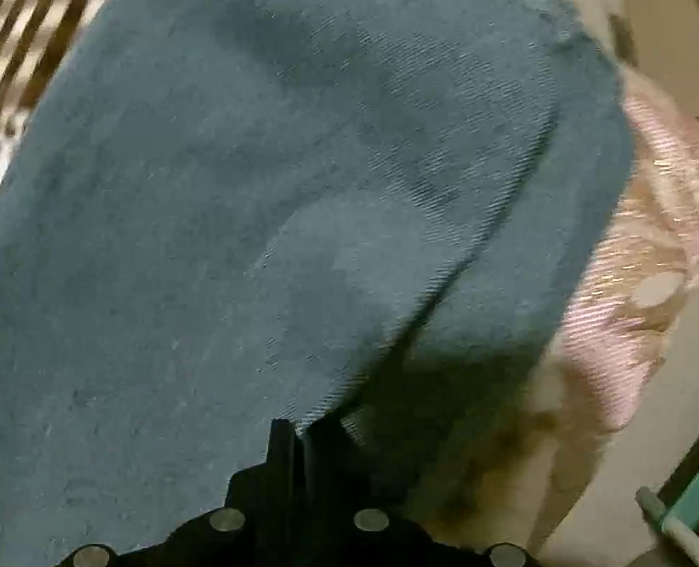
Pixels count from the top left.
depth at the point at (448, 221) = 12.4 centimeters
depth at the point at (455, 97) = 12.4 centimeters
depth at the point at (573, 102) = 12.6 centimeters
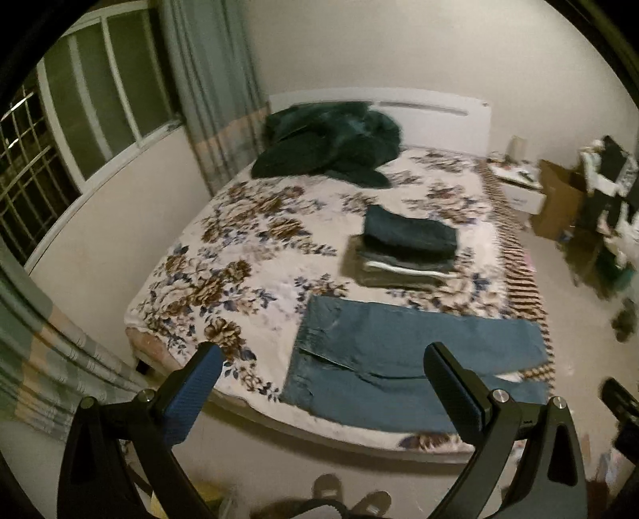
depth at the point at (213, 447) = 96.7 centimeters
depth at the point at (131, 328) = 90.9 centimeters
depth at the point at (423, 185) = 138.2 centimeters
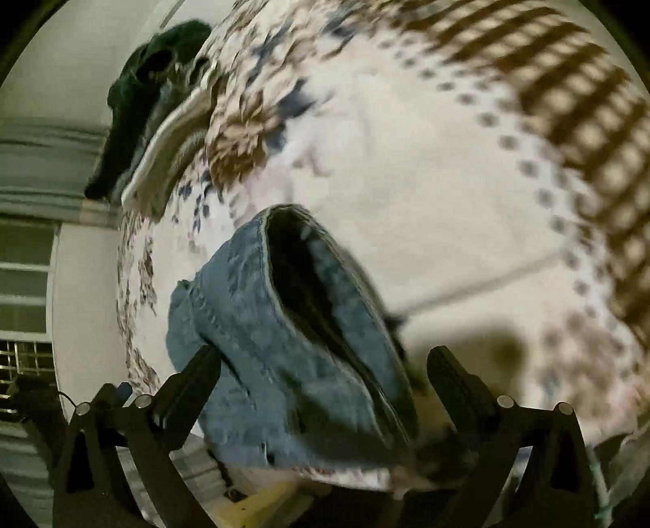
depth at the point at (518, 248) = 11.1 centimeters
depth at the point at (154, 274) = 44.9 centimeters
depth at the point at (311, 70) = 18.4 centimeters
